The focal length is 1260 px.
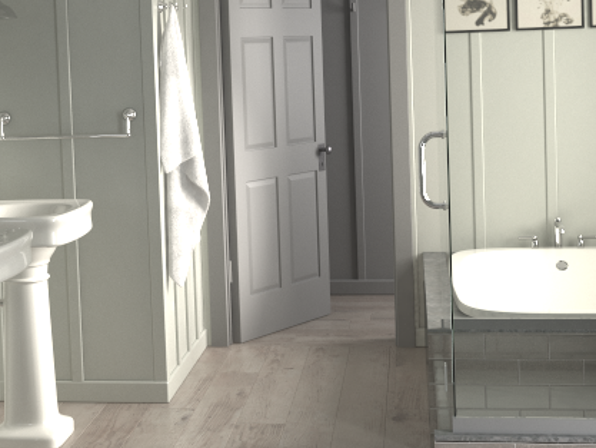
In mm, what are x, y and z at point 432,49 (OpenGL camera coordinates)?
(642, 839, -6089)

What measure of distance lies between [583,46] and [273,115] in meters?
3.44

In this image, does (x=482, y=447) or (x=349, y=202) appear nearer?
(x=482, y=447)

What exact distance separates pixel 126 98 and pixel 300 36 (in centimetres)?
174

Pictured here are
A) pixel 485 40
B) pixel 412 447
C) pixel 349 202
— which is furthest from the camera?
pixel 349 202

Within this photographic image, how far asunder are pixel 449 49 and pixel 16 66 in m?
2.55

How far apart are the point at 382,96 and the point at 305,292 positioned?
4.40ft

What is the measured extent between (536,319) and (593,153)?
17.6 inches

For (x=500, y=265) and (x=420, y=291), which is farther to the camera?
(x=420, y=291)

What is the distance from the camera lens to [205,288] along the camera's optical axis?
6.34m

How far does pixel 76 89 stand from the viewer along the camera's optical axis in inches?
206

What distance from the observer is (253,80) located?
6.38 m

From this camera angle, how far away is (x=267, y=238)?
6.55 metres

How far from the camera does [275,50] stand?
21.4 ft

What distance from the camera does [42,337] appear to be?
478 centimetres

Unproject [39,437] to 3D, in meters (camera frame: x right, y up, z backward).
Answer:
(-0.98, -0.80, -4.76)

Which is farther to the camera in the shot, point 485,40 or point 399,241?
point 399,241

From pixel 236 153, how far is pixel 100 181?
1.16 m

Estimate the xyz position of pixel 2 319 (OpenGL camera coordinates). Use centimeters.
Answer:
(-127, -41, -539)

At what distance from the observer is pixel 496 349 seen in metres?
3.34

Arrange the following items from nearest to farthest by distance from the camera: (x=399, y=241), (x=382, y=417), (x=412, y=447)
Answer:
(x=412, y=447) → (x=382, y=417) → (x=399, y=241)

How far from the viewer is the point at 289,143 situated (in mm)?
6677

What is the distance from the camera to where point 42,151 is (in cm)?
528
